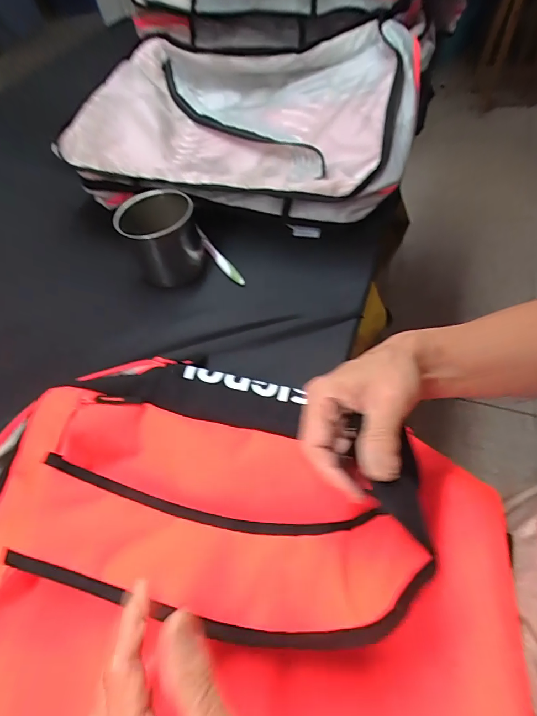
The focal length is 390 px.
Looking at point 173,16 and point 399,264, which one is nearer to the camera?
point 173,16

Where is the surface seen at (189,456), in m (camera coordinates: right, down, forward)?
(-0.076, 0.094, 0.381)

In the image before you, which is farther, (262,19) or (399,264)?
(399,264)

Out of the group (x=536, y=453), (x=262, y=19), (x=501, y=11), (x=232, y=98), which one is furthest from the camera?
(x=501, y=11)

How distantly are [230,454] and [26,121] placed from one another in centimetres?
115.9

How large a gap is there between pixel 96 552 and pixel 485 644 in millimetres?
288

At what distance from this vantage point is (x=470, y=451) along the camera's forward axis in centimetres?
110.3

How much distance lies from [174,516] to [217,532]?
0.128ft

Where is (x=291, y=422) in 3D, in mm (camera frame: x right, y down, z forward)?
(24, 64, 396)

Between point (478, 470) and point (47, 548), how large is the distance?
1105 mm

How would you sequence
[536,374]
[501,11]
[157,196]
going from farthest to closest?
[501,11] → [157,196] → [536,374]

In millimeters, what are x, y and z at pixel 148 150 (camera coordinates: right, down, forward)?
(-179, -310, 590)

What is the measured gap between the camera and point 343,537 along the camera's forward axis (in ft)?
0.93

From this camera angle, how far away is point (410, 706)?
0.855ft

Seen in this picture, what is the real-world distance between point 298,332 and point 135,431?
0.713 ft

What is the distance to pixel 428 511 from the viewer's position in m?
0.32

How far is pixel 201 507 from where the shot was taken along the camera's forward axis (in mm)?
348

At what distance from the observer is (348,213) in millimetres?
540

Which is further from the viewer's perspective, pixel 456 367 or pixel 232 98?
pixel 232 98

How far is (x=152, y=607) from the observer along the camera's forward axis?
280mm

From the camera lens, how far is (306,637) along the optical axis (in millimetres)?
251

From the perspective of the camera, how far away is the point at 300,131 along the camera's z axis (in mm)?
589

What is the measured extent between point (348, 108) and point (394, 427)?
0.52 metres
